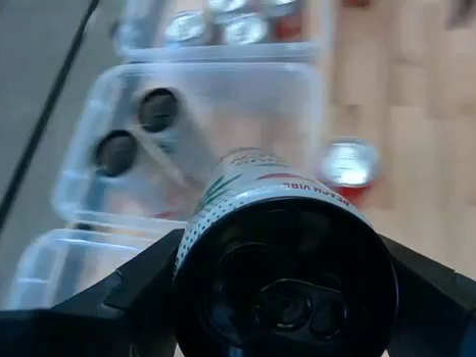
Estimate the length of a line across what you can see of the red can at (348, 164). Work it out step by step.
Physical size ≈ 5.2 cm
Endpoints: (327, 150), (373, 181)
Size in pixels = √((373 − 327)² + (181 − 150)²) = 55 px
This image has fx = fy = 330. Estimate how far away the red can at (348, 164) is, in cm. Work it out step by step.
Depth = focal length × physical size / size in pixels = 330 × 5.2 / 55 = 31.2 cm
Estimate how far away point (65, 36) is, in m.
1.954
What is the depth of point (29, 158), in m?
1.657
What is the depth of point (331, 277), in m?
0.078
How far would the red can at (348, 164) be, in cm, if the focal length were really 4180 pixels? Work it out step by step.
Depth = focal length × physical size / size in pixels = 4180 × 5.2 / 55 = 395.2 cm
